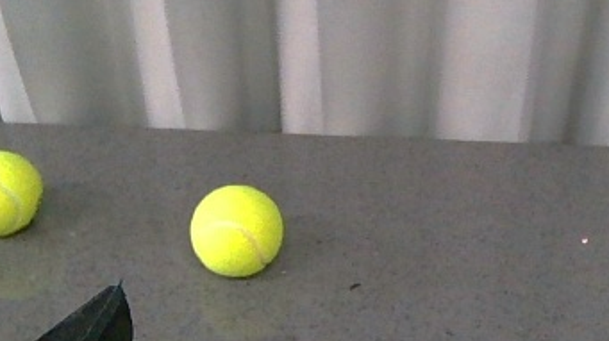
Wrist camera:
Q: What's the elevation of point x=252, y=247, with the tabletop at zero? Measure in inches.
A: 1.4
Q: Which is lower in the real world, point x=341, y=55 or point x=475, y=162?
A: point x=475, y=162
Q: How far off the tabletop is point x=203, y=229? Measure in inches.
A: 1.8
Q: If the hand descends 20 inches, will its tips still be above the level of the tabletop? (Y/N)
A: N
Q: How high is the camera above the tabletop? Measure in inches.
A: 13.8
